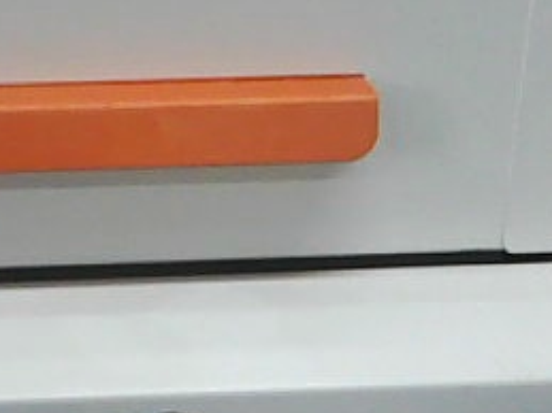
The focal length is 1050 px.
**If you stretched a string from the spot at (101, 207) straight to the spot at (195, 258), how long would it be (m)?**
about 0.041 m

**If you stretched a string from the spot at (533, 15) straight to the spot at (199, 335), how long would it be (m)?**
about 0.150 m

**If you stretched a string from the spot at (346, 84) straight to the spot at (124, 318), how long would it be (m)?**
about 0.106 m

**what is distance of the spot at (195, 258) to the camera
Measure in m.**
about 0.374 m

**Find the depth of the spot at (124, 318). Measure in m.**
about 0.345 m

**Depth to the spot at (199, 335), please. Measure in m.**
about 0.341 m

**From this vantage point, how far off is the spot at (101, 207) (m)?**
about 0.353 m

